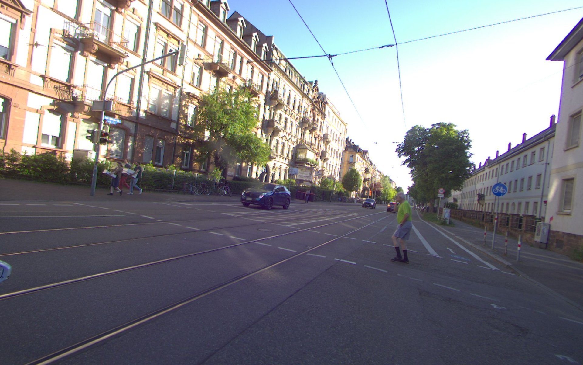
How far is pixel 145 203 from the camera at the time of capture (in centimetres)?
1522

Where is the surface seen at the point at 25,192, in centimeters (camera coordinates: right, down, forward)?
(-1109, 5, 1244)

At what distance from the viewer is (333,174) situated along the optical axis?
76.3m

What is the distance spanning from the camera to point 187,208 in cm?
1475

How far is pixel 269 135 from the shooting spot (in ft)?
132

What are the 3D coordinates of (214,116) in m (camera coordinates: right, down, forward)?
(-6.08, -5.57, 23.35)

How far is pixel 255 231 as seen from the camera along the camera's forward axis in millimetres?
10172

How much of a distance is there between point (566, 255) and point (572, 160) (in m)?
4.31

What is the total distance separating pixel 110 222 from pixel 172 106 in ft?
62.6

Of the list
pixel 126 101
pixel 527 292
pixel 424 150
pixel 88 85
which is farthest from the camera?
pixel 424 150

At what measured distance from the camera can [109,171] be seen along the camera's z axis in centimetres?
1685

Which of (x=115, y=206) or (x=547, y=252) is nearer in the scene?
(x=115, y=206)

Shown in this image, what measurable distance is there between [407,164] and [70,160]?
1664 inches

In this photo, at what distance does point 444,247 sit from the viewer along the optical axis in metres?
13.1

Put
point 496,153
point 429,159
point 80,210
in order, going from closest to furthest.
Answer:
1. point 80,210
2. point 429,159
3. point 496,153

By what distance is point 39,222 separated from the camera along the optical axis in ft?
22.4

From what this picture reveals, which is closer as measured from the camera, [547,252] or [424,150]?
[547,252]

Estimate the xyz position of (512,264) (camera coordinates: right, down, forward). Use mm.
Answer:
(7650, 2479, 10436)

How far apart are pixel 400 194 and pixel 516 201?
41956mm

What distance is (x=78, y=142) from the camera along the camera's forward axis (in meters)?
18.7

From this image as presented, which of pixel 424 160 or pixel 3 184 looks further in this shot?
pixel 424 160

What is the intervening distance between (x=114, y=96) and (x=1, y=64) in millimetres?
6121

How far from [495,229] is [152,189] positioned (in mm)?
27170
